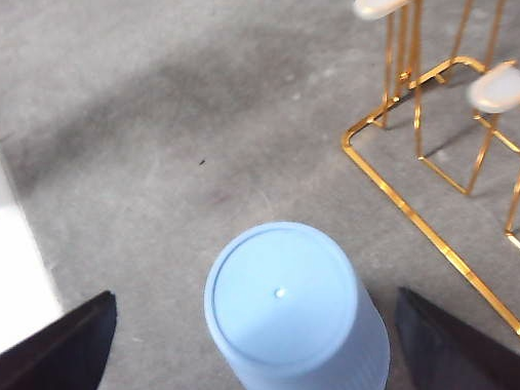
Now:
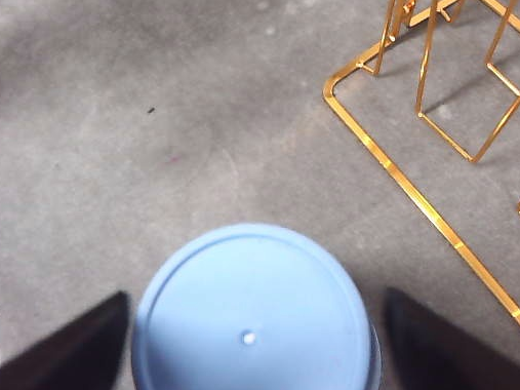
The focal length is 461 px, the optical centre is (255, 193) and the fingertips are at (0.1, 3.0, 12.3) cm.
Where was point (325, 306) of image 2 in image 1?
[327, 270]
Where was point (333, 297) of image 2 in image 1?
[332, 264]
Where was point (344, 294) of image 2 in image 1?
[340, 263]
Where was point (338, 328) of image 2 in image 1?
[337, 284]
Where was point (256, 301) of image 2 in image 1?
[286, 270]
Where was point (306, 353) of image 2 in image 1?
[319, 300]
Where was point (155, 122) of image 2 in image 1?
[205, 171]
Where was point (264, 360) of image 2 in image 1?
[289, 305]
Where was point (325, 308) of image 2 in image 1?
[327, 271]
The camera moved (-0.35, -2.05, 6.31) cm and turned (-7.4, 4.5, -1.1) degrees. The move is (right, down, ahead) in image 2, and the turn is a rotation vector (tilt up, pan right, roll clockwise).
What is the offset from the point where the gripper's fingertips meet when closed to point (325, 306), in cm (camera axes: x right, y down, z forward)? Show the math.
In image 1: (327, 270)
Lens distortion: small
With the camera's turn undone = (327, 270) rotated by (7.4, -4.5, 1.1) degrees = (289, 210)
Shift in y = 210 - 306 = -96 px
Pixels from centre = 210 - 193 = 17 px
Depth = (focal length × move down - pixels from centre × move ahead) / shift = (461 × (-2.05) - 17 × 6.31) / (-96) = (-945.05 - 107.27) / (-96) = -1052.32 / (-96) = 11.0 cm
Right of the camera = (x - centre x) × depth / focal length = (325 - 255) × 11.0 / 461 = 1.7 cm
Down from the camera = (y - centre y) × depth / focal length = (306 - 193) × 11.0 / 461 = 2.7 cm
From the fingertips = (right, down, depth) - fingertips = (1.7, 2.7, 11.0) - (0.1, 3.0, 12.3) = (1.6, -0.3, -1.3) cm
Between the fingers? yes
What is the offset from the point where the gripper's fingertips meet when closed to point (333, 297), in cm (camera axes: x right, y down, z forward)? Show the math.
In image 1: (332, 264)
Lens distortion: small
With the camera's turn undone = (332, 264) rotated by (7.4, -4.5, 1.1) degrees = (294, 205)
Shift in y = 205 - 297 = -92 px
Pixels from centre = 205 - 193 = 12 px
Depth = (focal length × move down - pixels from centre × move ahead) / shift = (461 × (-2.05) - 12 × 6.31) / (-92) = (-945.05 - 75.72) / (-92) = -1020.77 / (-92) = 11.1 cm
Right of the camera = (x - centre x) × depth / focal length = (333 - 255) × 11.1 / 461 = 1.9 cm
Down from the camera = (y - centre y) × depth / focal length = (297 - 193) × 11.1 / 461 = 2.5 cm
From the fingertips = (right, down, depth) - fingertips = (1.9, 2.5, 11.1) - (0.1, 3.0, 12.3) = (1.8, -0.5, -1.2) cm
Between the fingers? yes
